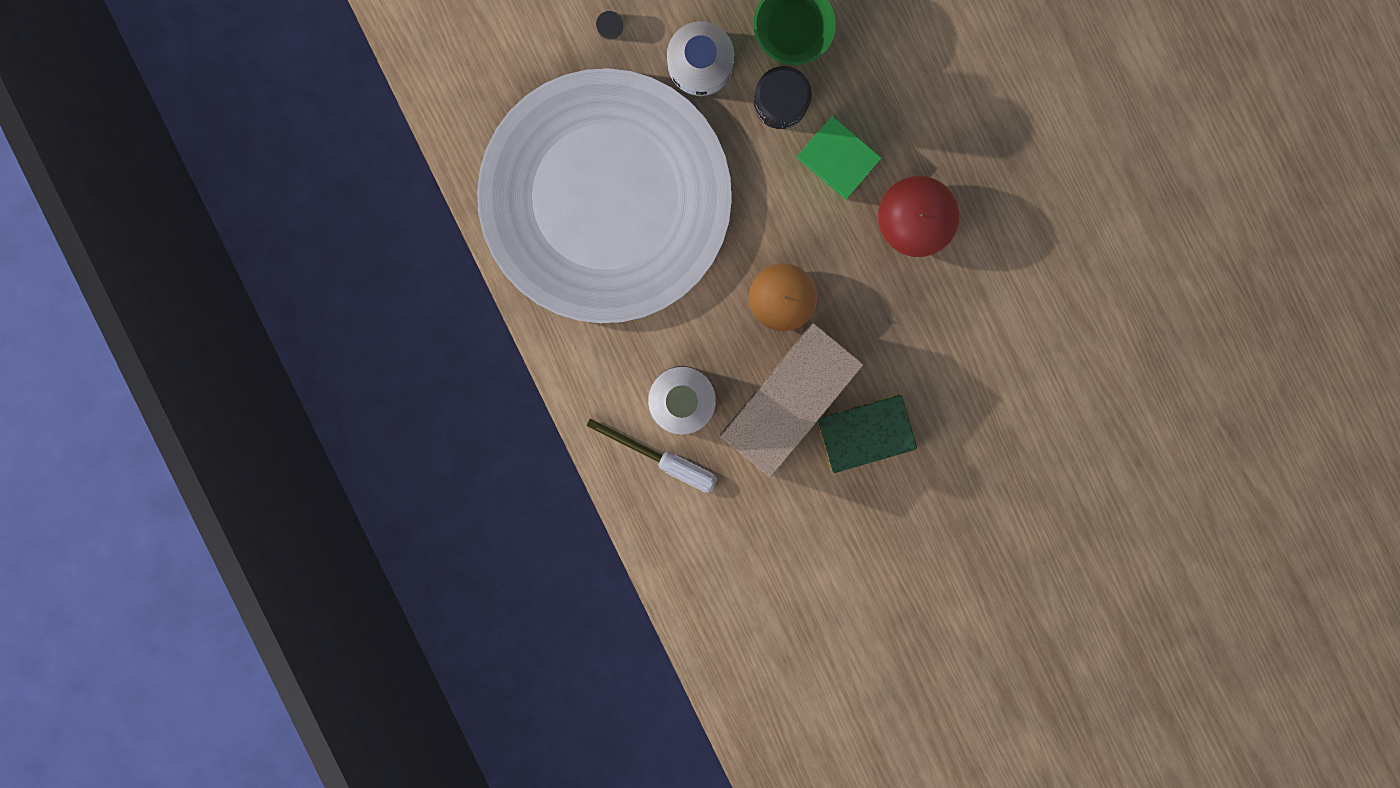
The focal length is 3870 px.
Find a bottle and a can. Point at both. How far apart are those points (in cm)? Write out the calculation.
Bottle: at (682, 400), depth ≈ 361.3 cm
Can: at (782, 97), depth ≈ 364.5 cm
Difference in the image plane ≈ 30.0 cm
Depth difference = 364.5 - 361.3 = 3.2 cm
Total distance = √(difference in the image plane² + depth difference²) = √(30.0² + 3.2²) = 30.2 cm
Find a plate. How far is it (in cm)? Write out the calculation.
Location: (604, 195)
Edge pixels: (491, 139), (717, 252)
Span in the image = √((717 - 491)² + (252 - 139)²) = 253 px
Actual span ≈ 24.5 cm
Depth = focal length · actual span / span in the image = 3870 · 24.5 / 253 = 374.8 cm
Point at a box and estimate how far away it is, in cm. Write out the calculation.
Location: (791, 400)
Edge pixels: (744, 456), (838, 343)
Span in the image = √((838 - 744)² + (456 - 343)²) = 147 px
Actual span ≈ 14.0 cm
Depth = focal length · actual span / span in the image = 3870 · 14.0 / 147 = 368.6 cm
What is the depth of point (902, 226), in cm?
371.3
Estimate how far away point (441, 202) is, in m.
4.686
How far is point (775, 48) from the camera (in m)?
3.772
